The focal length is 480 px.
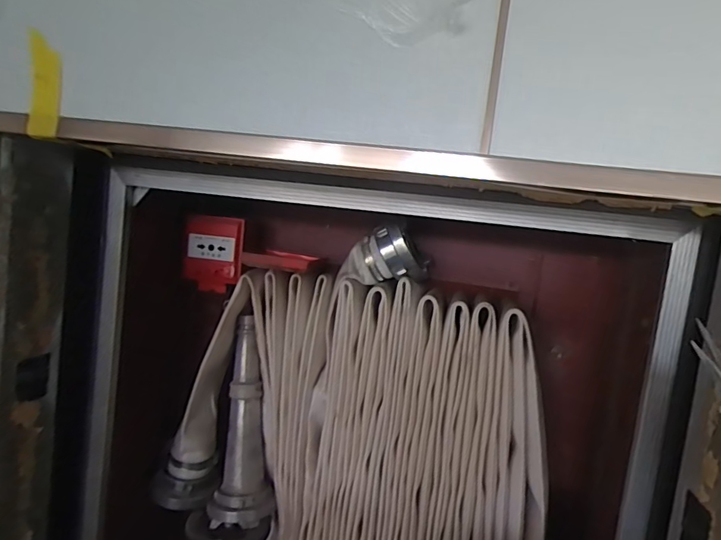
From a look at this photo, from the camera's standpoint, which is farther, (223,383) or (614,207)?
(223,383)

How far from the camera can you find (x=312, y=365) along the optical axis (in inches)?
25.67

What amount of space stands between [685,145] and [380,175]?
0.787 feet

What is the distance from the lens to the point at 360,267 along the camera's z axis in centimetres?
65.0

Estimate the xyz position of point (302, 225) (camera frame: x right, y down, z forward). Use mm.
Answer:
(-94, -72, 768)

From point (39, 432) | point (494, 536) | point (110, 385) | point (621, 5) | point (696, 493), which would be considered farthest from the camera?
point (494, 536)

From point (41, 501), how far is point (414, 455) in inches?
16.98

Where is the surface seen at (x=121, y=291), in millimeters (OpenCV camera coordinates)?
(-281, 26, 558)

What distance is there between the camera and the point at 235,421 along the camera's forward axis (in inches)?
27.34

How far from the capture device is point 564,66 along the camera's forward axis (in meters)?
0.353

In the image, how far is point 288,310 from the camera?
25.63 inches

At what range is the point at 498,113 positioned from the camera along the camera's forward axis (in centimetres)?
35.1

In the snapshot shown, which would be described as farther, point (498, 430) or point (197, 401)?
point (197, 401)

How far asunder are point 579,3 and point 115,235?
1.699 ft

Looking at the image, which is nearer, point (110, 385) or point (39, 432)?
point (39, 432)

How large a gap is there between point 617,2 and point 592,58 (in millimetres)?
42

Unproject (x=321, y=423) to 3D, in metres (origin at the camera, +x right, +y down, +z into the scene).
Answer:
(-0.054, 0.211, 0.655)

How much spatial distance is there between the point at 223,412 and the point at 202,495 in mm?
122

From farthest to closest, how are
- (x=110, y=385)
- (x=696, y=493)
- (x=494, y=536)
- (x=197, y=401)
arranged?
(x=197, y=401) → (x=494, y=536) → (x=110, y=385) → (x=696, y=493)

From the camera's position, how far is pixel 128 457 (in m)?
0.617

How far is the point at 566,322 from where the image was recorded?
0.678m

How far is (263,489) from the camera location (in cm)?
68.3

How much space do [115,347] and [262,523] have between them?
1.056 ft
